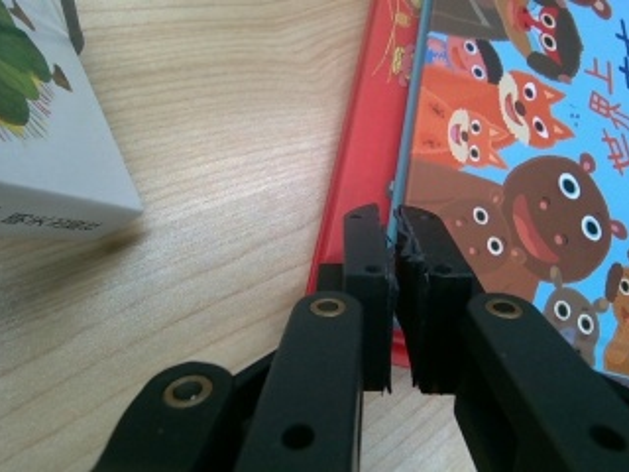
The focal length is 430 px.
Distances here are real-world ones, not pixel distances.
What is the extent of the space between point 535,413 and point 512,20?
15.8 centimetres

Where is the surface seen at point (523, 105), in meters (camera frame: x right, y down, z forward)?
(0.074, -0.046, 0.145)

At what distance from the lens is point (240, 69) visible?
0.137 m

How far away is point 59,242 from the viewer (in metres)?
0.109

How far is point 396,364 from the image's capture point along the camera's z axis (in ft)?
0.409

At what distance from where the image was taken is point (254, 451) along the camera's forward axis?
0.047 metres

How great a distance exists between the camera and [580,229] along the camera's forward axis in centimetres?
13.7

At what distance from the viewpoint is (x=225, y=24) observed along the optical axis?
0.458ft

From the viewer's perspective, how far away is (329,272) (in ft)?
0.297

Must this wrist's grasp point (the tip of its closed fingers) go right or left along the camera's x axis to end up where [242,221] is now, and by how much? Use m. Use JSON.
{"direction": "left", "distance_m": 0.039}

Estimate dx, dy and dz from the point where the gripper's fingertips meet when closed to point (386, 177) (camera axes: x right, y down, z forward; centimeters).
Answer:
(0.2, -2.3, 0.8)

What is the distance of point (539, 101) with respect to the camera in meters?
0.149

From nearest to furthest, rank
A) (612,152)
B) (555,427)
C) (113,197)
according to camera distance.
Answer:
(555,427), (113,197), (612,152)

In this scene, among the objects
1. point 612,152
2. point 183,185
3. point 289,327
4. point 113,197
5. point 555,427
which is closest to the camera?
point 555,427

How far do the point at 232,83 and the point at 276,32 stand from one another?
0.088 ft

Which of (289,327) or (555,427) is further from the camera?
(289,327)

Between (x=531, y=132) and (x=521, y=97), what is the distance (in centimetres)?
1.4

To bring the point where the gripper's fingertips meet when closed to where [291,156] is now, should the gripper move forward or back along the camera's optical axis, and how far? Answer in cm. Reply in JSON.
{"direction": "forward", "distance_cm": 2.3}

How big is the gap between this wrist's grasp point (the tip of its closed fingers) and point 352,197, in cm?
2.3

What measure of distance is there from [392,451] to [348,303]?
69mm

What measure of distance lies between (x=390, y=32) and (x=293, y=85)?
39 mm

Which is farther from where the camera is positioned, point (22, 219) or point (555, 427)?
point (22, 219)

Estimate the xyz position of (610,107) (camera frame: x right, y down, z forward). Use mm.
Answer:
(118, -51, 160)

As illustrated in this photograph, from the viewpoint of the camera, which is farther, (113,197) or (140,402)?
(113,197)

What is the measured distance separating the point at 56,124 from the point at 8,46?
0.053 feet

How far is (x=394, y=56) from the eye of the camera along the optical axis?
14.3 cm

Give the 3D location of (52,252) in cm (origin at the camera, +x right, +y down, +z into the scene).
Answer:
(-6.4, 0.4, 10.8)
